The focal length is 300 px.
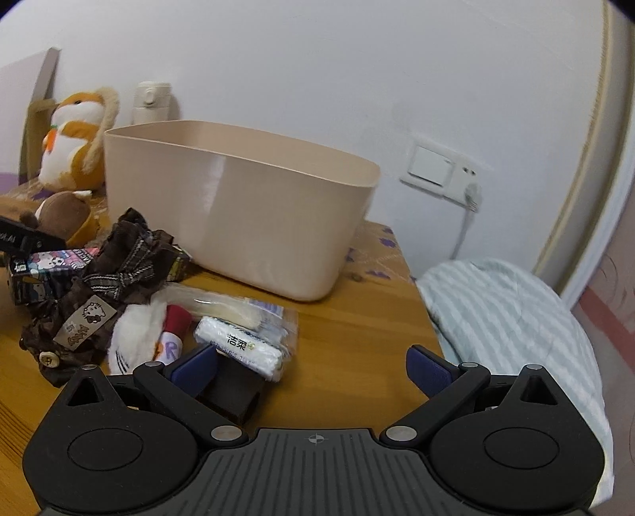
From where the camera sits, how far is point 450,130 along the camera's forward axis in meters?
0.44

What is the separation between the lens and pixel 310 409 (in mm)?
183

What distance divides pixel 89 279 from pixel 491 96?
0.61 meters

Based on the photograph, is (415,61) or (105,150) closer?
(105,150)

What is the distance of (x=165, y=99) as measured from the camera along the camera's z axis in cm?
37.9

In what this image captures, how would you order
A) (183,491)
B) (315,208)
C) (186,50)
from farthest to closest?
(186,50)
(315,208)
(183,491)

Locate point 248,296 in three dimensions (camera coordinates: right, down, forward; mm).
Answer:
(-62, 16, 264)

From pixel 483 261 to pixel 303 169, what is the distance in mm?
326

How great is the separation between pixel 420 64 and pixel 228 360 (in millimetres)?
513

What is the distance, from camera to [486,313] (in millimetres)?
330

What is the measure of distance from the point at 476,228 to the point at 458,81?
0.29 meters

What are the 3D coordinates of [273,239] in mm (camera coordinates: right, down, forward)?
(-34, -31, 234)

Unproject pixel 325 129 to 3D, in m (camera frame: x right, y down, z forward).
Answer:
(0.015, -0.250, 0.452)

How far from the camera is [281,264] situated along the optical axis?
0.811ft

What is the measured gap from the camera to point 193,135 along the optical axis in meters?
0.39

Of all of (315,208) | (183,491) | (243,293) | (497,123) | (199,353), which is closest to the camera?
(183,491)

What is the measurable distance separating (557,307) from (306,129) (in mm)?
476

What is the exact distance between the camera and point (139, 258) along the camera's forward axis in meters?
0.14

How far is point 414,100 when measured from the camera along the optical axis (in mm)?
415

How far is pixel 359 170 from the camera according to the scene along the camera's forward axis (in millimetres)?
369

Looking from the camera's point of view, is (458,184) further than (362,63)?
Yes

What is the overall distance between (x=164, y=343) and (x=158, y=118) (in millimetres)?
427
